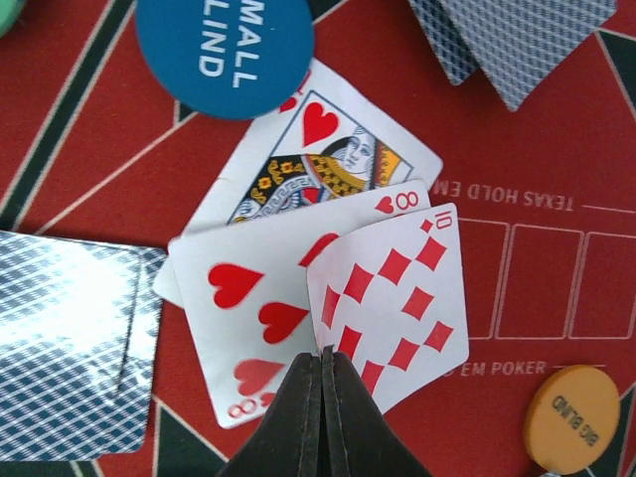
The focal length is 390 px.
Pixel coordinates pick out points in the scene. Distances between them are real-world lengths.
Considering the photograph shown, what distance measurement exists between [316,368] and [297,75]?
0.271 ft

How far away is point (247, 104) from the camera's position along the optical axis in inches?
4.40

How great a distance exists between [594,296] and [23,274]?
0.206 metres

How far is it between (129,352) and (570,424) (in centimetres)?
17.7

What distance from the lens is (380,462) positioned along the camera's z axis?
5.2cm

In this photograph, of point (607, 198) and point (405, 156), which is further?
point (607, 198)

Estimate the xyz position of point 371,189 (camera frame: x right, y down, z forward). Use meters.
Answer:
(0.017, -0.016, 0.126)

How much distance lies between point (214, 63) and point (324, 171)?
44 mm

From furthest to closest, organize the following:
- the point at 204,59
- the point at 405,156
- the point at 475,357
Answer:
the point at 475,357, the point at 405,156, the point at 204,59

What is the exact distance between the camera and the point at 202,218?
11.5 cm

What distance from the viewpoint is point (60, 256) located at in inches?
4.10

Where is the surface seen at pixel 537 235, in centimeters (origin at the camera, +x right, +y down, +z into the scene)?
(8.5, -0.2, 15.1)

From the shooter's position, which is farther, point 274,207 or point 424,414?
point 424,414

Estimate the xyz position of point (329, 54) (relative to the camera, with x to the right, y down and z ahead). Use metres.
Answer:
(0.003, -0.058, 0.120)

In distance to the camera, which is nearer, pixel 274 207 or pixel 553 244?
pixel 274 207

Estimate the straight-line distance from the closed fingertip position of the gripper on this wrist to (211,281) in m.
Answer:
0.042

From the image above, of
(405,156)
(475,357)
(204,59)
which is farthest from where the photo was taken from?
(475,357)

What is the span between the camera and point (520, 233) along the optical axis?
5.85 inches

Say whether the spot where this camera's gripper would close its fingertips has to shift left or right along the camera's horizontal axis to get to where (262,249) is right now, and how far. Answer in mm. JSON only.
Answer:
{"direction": "left", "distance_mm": 17}

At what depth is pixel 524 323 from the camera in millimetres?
155

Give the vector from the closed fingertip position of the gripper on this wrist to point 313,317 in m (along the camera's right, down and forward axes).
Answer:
(-0.002, -0.009, 0.022)

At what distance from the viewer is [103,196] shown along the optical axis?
0.108 meters

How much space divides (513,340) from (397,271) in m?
0.065

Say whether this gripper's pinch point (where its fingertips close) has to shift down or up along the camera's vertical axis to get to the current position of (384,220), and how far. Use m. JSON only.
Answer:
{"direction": "up", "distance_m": 0.039}

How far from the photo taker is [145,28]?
10.2cm

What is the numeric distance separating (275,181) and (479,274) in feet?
0.277

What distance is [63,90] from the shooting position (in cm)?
10.2
